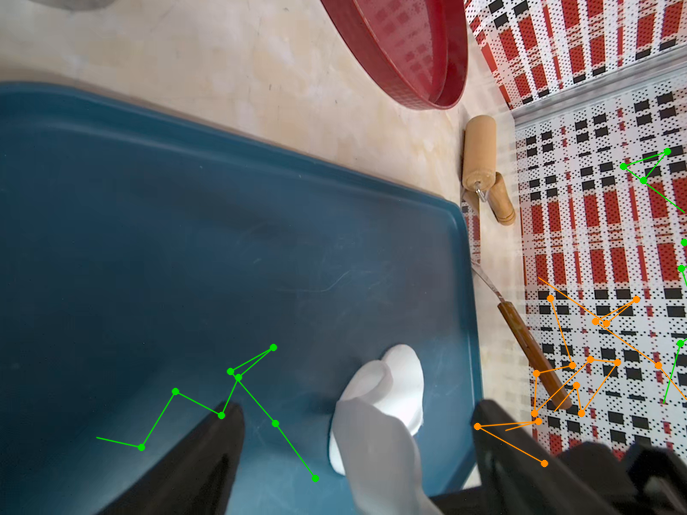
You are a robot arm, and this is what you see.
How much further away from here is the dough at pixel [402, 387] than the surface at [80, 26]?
About 115 millimeters.
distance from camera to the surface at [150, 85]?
About 122 millimeters.
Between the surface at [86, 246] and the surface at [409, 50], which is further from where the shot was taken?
The surface at [409, 50].
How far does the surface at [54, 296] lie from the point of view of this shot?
About 94 millimeters.
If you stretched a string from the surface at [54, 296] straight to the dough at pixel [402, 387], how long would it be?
About 204 millimeters.
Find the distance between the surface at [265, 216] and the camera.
About 152 millimeters.
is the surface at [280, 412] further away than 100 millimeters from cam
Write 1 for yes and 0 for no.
1
